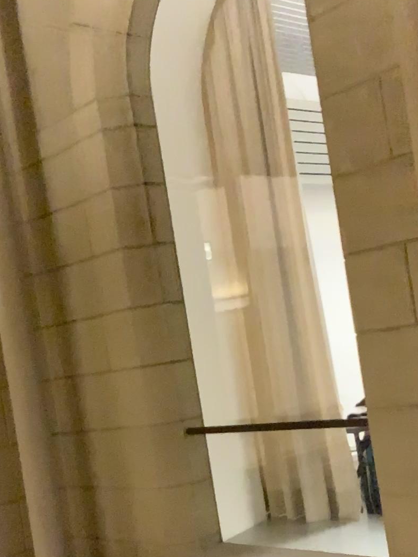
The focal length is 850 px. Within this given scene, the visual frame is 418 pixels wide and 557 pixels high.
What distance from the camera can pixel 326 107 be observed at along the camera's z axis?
4254mm

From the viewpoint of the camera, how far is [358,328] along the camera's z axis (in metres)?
4.23

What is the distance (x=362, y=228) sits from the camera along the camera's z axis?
414cm

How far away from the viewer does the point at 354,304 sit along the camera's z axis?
4.21 metres

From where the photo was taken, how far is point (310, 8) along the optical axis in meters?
4.33

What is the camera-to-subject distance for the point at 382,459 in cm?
412
